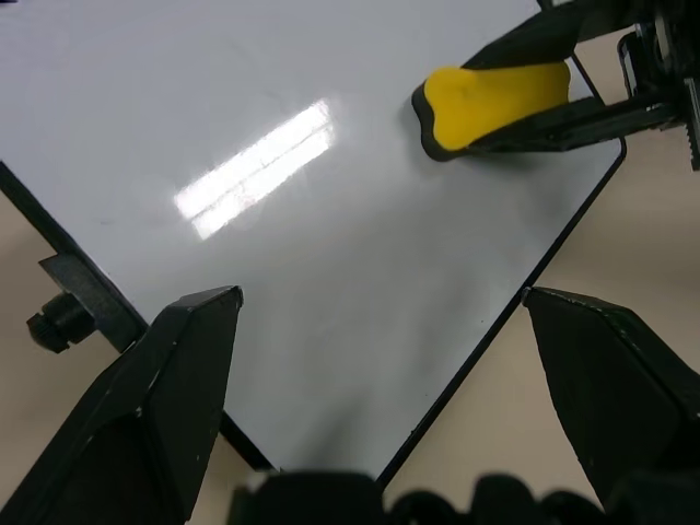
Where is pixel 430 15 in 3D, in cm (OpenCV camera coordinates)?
(3.7, -11.6, 19.9)

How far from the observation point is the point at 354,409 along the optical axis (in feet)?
0.498

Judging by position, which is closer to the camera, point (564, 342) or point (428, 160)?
point (564, 342)

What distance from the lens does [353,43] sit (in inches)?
6.91

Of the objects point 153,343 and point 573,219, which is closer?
point 153,343

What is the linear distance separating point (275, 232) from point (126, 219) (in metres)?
0.045

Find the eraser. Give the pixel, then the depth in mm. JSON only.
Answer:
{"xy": [497, 101], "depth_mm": 176}

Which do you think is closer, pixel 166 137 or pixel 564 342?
pixel 564 342

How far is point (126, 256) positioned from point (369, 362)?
0.088 meters

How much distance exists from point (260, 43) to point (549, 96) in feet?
0.395

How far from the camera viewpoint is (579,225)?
25.1 centimetres

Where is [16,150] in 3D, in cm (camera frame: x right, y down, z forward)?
(-8.9, -3.0, 11.3)

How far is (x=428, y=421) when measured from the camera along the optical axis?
0.166 metres

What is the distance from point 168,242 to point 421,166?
0.351 ft

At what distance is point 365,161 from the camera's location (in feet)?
0.559

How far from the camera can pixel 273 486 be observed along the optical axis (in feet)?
0.175

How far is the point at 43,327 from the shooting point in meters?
0.106

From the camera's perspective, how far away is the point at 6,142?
0.369ft
